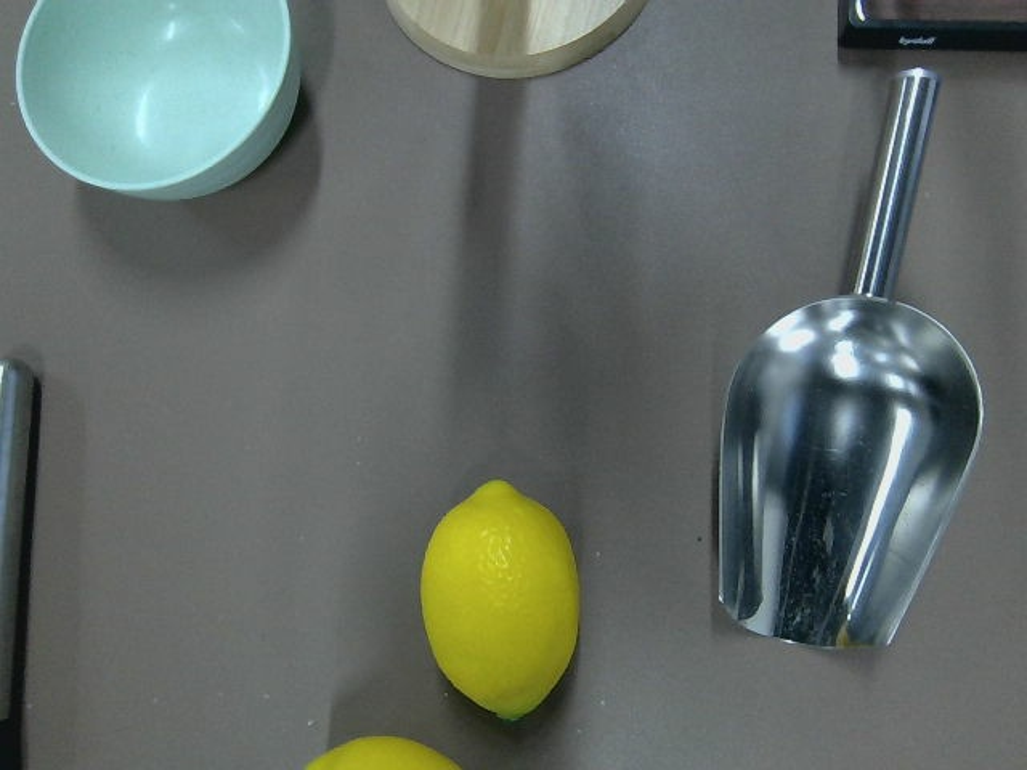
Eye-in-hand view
gripper aperture needed for the smooth yellow lemon at (x=498, y=573)?
A. 4.1 centimeters
B. 7.0 centimeters
C. 2.4 centimeters
B
What's the spatial distance between the smooth yellow lemon at (x=498, y=573) and the metal scoop at (x=851, y=437)?
A. 7.3 centimeters
B. 15.5 centimeters
B
How far away does the smooth yellow lemon at (x=498, y=573) sit from the point where this was shot?
A. 28.0 centimeters
B. 39.3 centimeters
C. 55.1 centimeters
D. 77.3 centimeters
A
